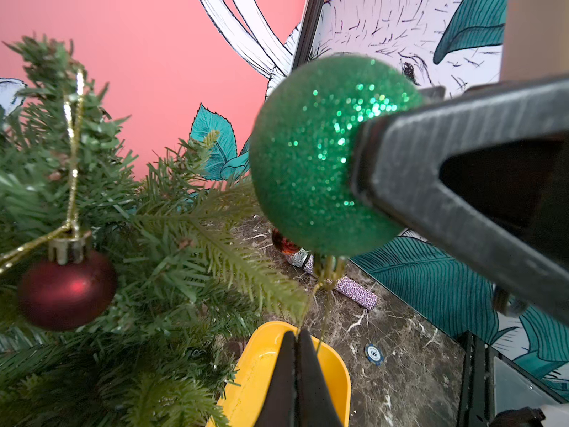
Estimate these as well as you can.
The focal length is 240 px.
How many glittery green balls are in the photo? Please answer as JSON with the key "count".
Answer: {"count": 1}
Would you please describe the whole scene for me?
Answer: An artificial Christmas tree with a shiny dark red bauble stands on the left, and a glittery green ball is beside a grey gripper-like part on the right. Below them are a yellow container and a glittery purple-pink object on a dark marbled surface. The background has a pink wall and a pattern of teal leaves.
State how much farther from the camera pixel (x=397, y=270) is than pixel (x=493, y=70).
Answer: 0.233 meters.
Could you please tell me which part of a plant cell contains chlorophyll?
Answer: The chloroplasts
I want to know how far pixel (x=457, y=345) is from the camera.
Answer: 0.549 meters.
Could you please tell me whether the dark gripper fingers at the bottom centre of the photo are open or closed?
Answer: The gripper fingers at the bottom centre are closed together.
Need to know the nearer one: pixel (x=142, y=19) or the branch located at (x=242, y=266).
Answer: The branch located at (x=242, y=266).
